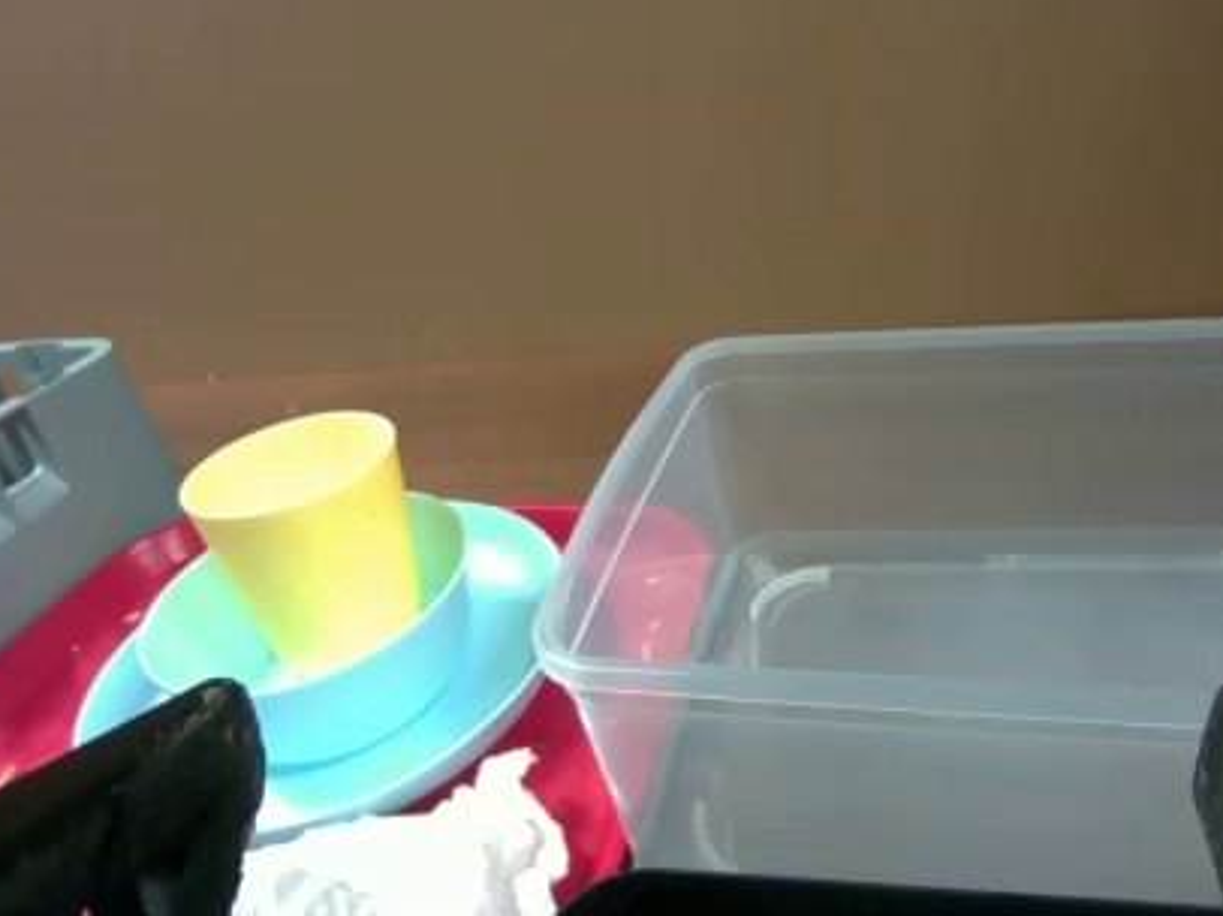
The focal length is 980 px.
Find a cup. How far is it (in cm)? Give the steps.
Pixel: (293, 495)
Opposite edges: (231, 582), (406, 495)
Size in the image = √((406 - 231)² + (582 - 495)²) = 195 px
Actual size ≈ 6.6 cm
Distance from the camera = focal length · actual size / size in the image = 980 · 6.6 / 195 = 33.2 cm
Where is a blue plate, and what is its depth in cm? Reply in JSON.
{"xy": [320, 793], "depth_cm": 32.3}
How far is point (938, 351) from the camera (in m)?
0.358
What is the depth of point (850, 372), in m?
0.369
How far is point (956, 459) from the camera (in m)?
0.378
